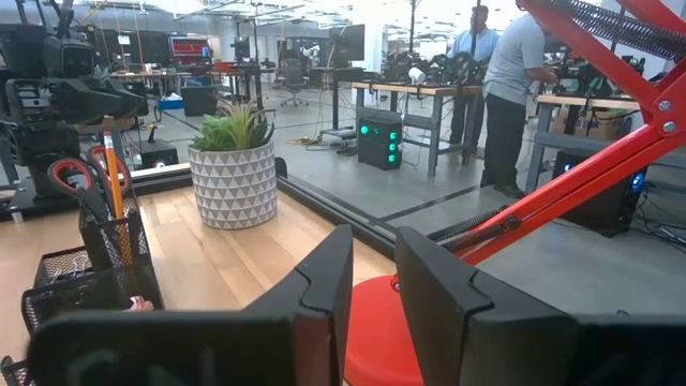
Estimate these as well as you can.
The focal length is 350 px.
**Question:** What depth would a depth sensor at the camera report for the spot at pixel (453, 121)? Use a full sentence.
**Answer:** The range from the camera to the spot at pixel (453, 121) is 3.69 meters.

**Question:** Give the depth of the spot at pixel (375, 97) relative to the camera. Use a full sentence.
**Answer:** The photo places the spot at pixel (375, 97) at a depth of 3.80 meters.

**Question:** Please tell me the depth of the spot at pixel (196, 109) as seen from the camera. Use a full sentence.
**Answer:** In camera coordinates, the spot at pixel (196, 109) has a depth of 4.41 meters.

